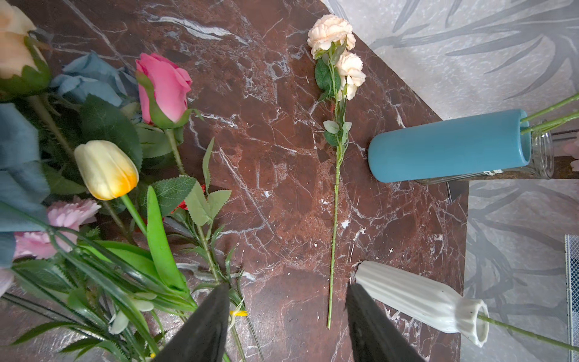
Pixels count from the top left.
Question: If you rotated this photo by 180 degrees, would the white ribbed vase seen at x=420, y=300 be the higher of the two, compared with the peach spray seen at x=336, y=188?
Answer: yes

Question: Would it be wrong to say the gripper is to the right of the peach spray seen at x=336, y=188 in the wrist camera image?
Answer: yes

